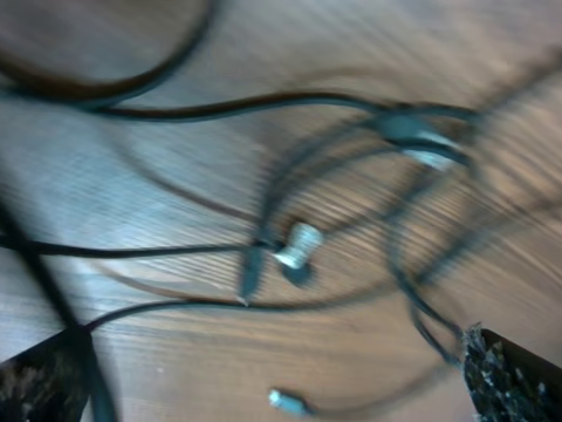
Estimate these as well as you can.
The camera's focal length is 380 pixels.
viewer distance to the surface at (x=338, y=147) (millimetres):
151
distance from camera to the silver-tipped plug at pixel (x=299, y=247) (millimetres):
183
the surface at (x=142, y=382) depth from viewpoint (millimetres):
239
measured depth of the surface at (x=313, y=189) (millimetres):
163
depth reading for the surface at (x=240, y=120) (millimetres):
139
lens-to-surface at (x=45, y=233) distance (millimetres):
159
